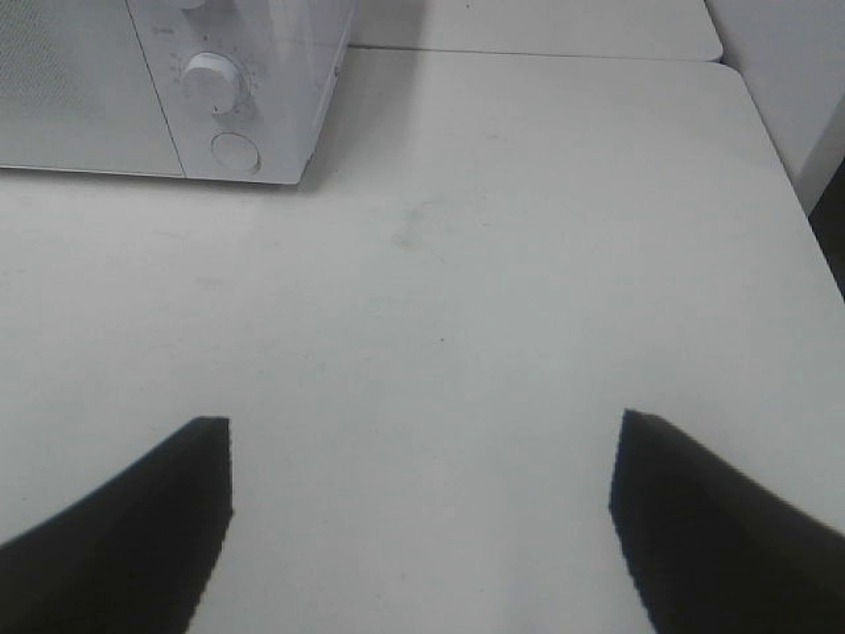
TCP to the microwave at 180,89 along tool axis (metres): 0.387
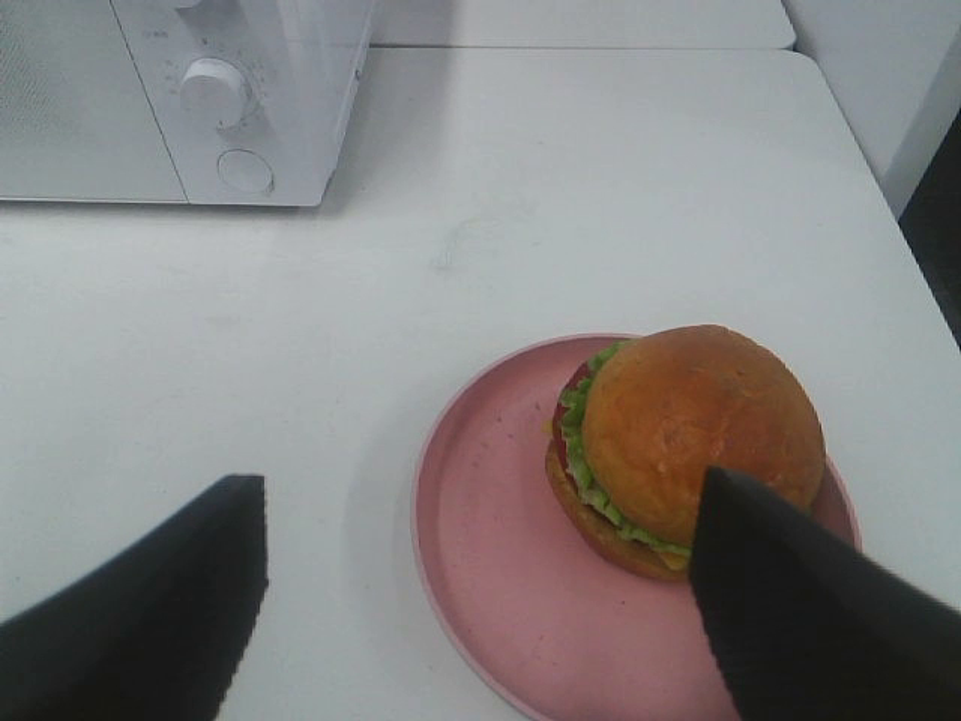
TCP to the burger along tool axis (metres): 0.172
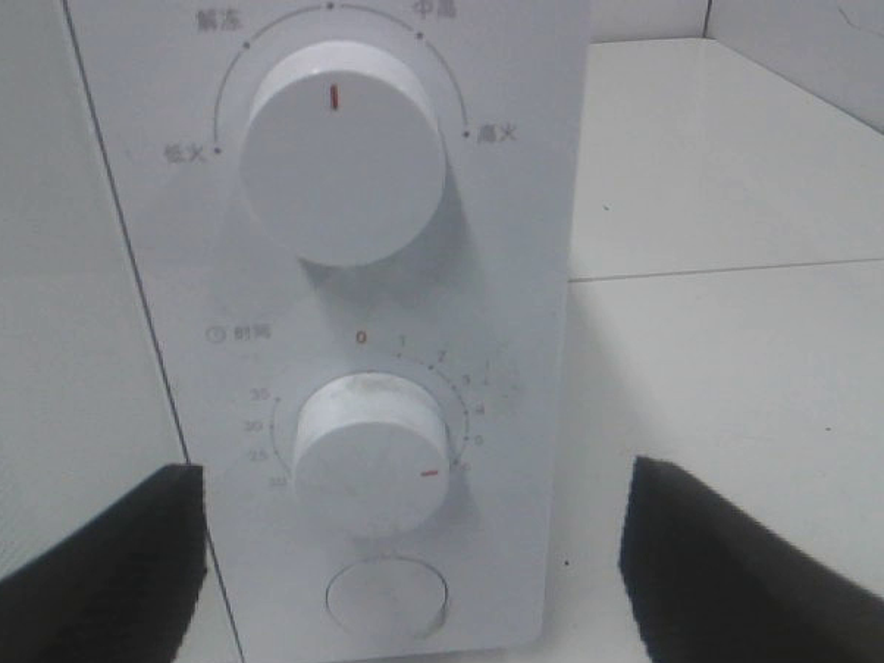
TCP to the round button at 344,158 along tool axis (metres): 0.029
